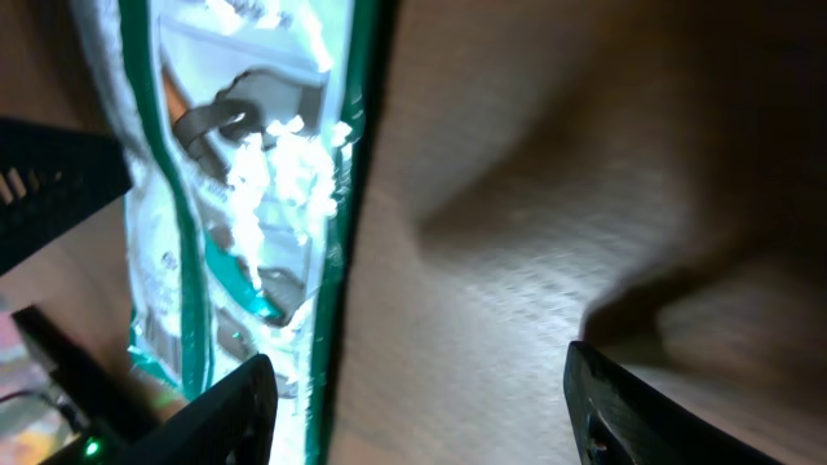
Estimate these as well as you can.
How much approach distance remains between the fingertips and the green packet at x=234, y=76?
Roughly 6.0 cm
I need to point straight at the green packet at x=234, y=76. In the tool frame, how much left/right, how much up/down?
Left: 5.2 cm, then up: 6.1 cm
